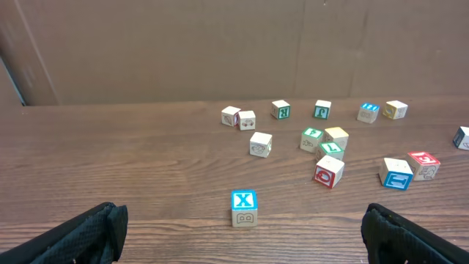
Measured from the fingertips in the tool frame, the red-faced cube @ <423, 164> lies 10.4 in right, 4.5 in down and 8.2 in forward.
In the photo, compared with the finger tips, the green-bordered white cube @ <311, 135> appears higher.
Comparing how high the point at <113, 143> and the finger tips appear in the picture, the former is higher.
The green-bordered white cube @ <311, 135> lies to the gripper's right.
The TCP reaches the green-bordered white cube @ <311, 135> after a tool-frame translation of 5.0 in right, 4.2 in down and 11.2 in forward.
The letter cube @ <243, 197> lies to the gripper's right.
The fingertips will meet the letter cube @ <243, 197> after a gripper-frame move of 0.4 in right, 4.7 in down and 5.8 in forward.
